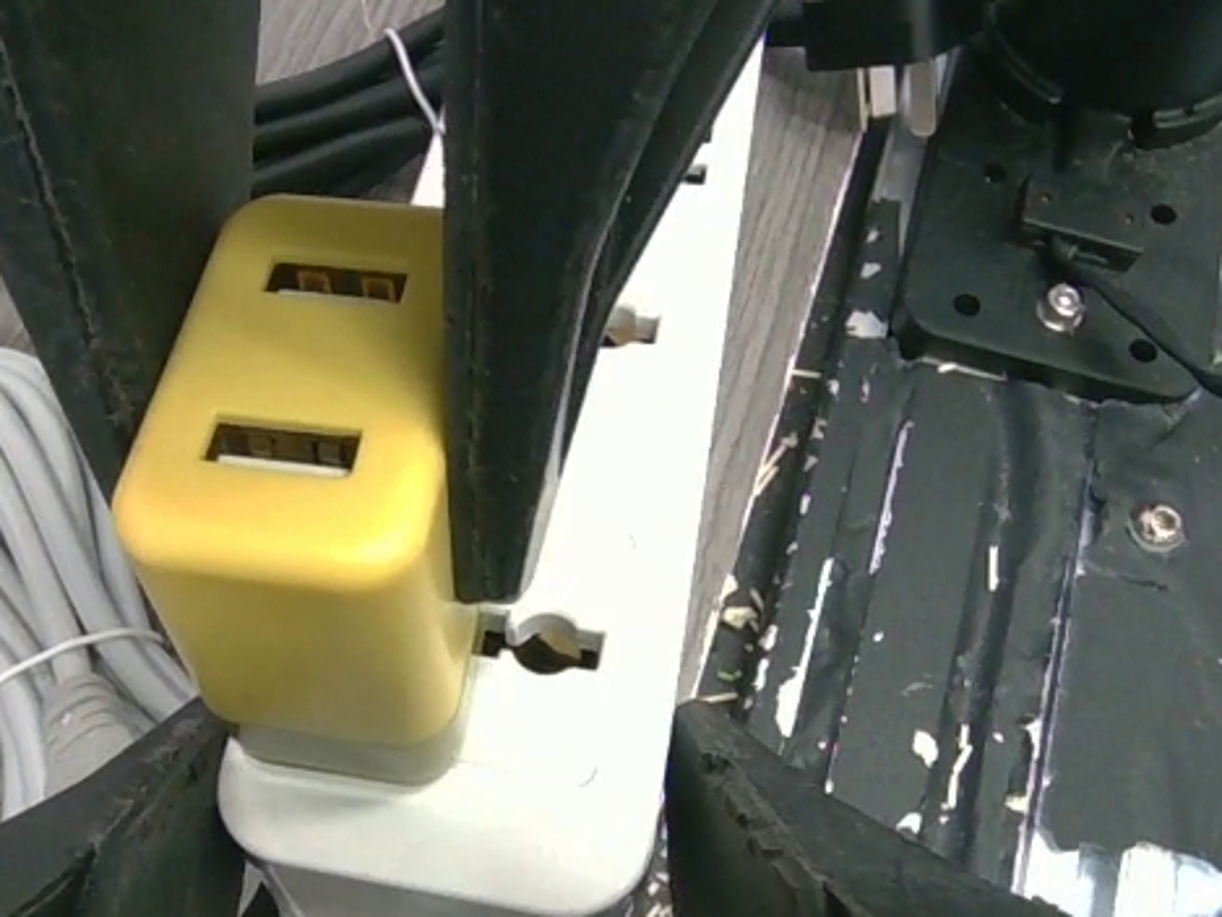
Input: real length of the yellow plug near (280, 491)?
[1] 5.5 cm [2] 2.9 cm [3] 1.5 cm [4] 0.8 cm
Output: 1
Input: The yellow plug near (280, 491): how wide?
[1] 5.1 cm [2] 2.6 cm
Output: 2
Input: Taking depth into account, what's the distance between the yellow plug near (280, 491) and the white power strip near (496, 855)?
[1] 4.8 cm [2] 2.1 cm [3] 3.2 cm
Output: 1
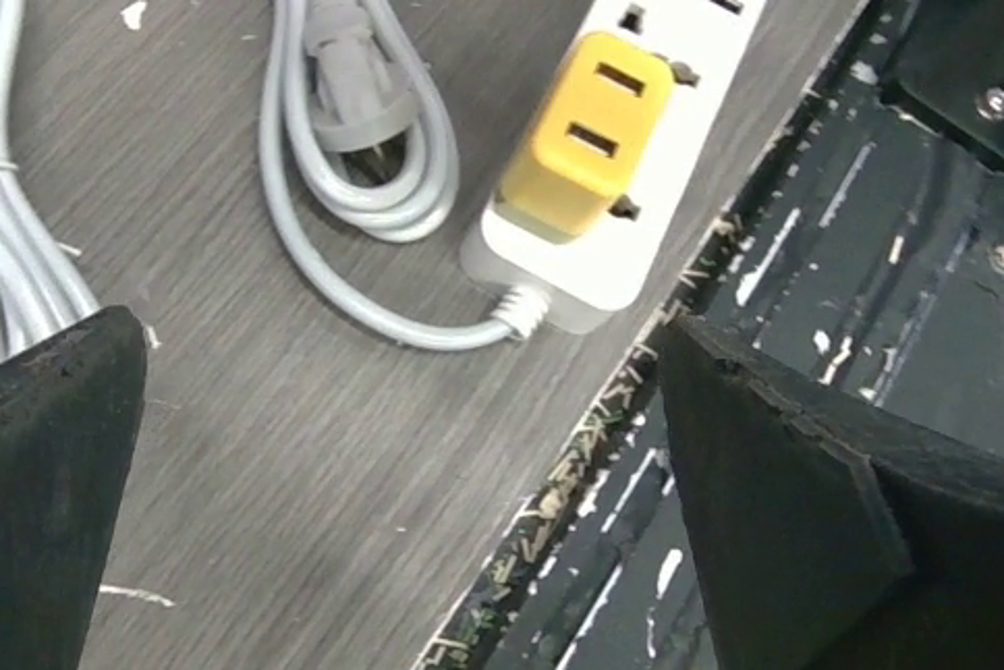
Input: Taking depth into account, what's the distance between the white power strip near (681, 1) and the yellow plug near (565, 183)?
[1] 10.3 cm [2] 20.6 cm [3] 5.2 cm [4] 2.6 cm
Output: 1
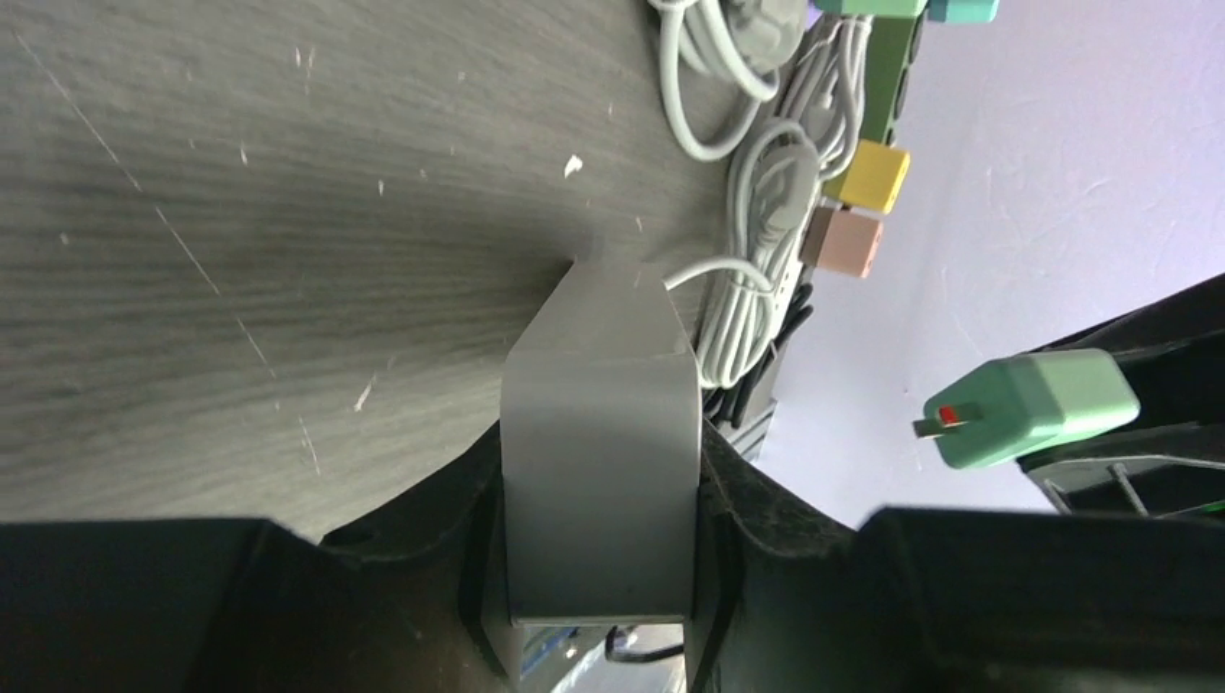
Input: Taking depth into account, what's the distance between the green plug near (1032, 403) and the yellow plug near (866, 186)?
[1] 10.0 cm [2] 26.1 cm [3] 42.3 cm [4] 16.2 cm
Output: 2
